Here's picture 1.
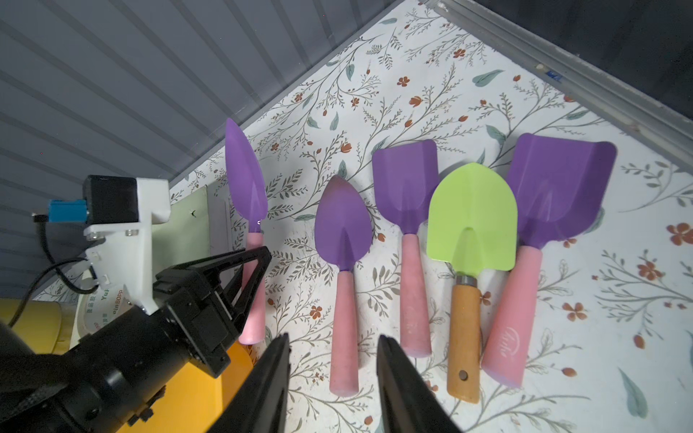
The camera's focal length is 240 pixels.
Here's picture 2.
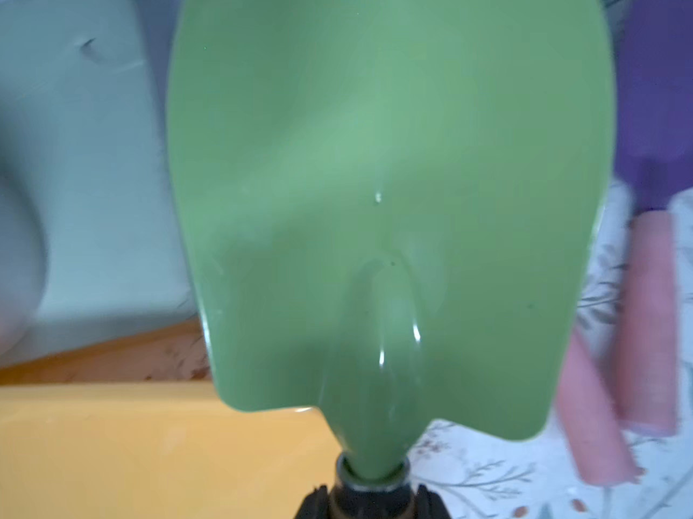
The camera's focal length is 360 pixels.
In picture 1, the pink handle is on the right.
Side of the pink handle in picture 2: right.
